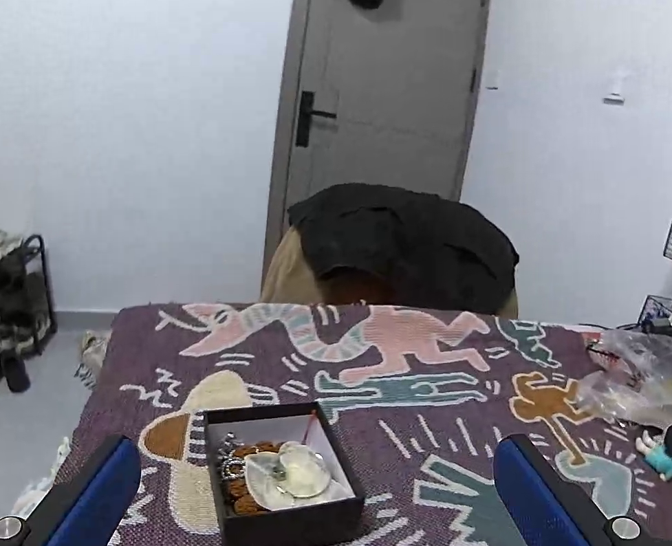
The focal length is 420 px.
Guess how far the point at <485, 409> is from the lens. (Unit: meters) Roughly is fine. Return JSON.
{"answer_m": 0.5}
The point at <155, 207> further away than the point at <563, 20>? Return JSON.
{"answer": true}
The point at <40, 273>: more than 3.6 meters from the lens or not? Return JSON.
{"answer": false}
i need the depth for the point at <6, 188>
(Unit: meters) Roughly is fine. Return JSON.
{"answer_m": 1.4}
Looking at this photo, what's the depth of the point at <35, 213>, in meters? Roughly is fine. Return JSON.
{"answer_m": 1.5}
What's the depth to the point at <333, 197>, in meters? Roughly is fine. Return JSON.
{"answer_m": 0.9}
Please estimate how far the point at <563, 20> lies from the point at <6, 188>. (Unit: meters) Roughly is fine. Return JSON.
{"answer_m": 2.3}
